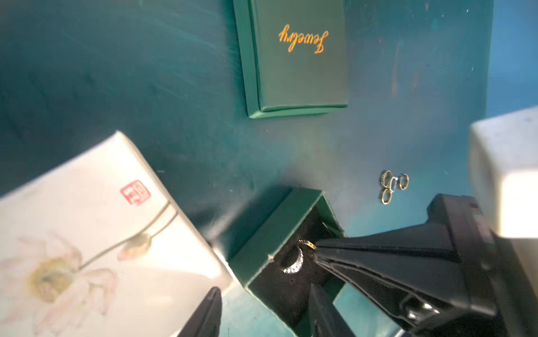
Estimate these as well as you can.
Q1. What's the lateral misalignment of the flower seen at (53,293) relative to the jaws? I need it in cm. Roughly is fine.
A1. 8 centimeters left.

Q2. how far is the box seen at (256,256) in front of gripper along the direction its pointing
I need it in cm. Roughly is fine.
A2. About 3 centimeters.

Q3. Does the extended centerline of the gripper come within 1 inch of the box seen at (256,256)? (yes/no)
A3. Yes.

